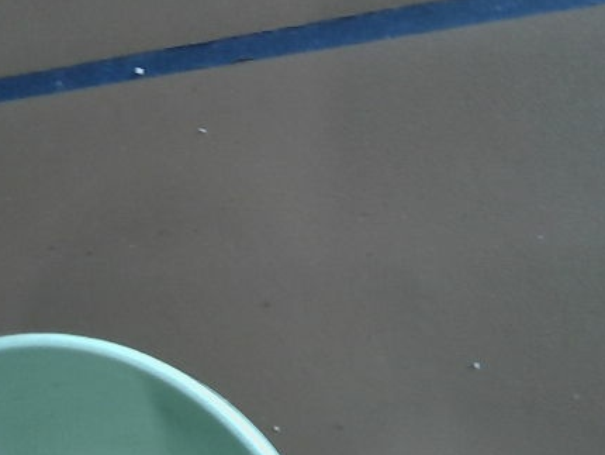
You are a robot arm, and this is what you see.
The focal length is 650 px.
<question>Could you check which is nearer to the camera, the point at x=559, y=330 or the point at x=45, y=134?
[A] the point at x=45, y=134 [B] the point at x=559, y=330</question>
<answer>B</answer>
